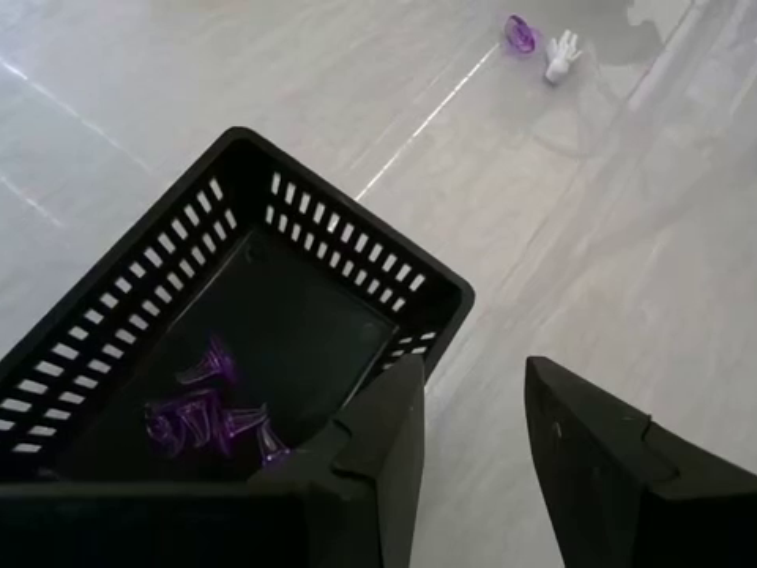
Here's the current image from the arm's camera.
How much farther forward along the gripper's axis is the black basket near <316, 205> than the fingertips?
Around 0.103 m forward.
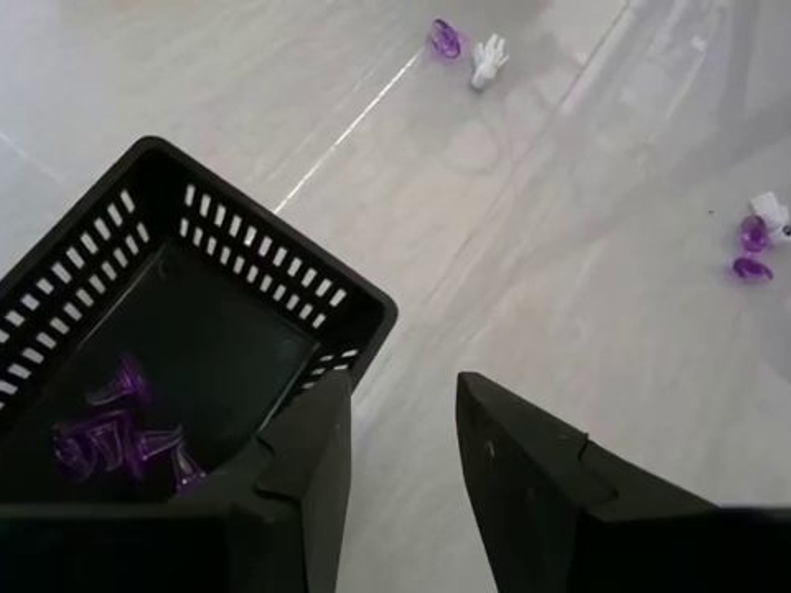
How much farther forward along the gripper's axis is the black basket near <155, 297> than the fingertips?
Around 0.114 m forward.
